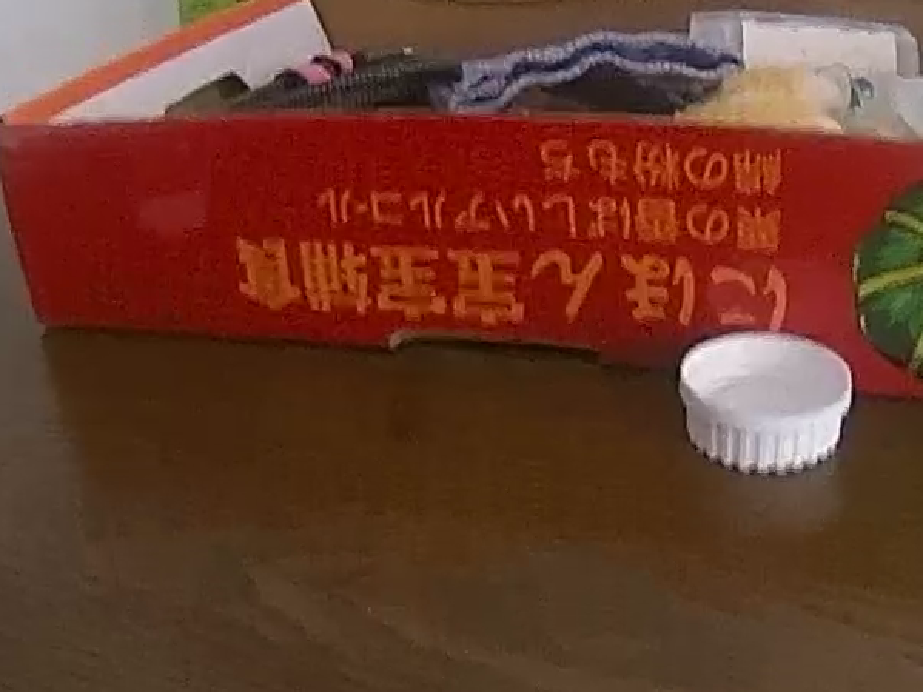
**When the jar lid is dragged toward the photo's centre, which side of it trails, right or left?**
right

**Should a person facing the camera turn right to look at the jar lid?**
no

